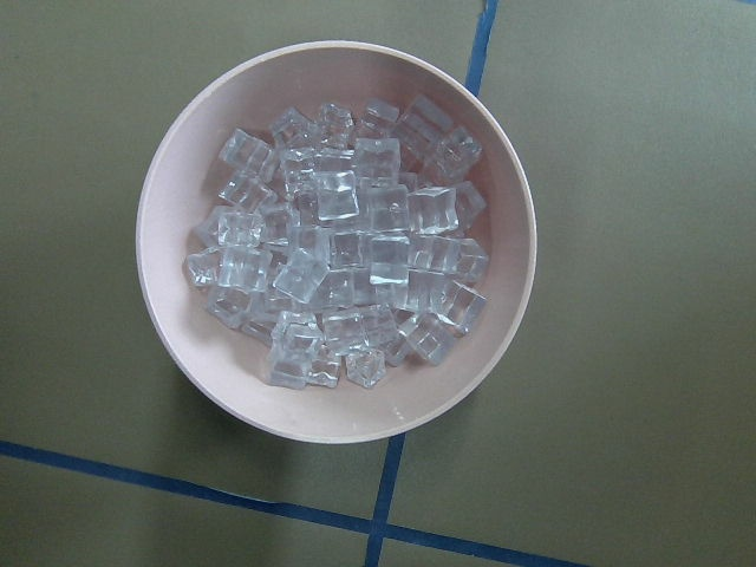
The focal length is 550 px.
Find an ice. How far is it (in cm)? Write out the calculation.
Location: (431, 203)
Endpoints: (408, 212), (454, 208)
Apparent size = √((454 − 408)² + (212 − 208)²) = 46 px
Physical size ≈ 2.6 cm
Distance from the camera = focal length × physical size / apparent size = 550 × 2.6 / 46 = 31.1 cm
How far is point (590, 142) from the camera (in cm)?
36.2
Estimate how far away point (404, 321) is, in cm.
32.4
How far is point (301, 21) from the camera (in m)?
0.365
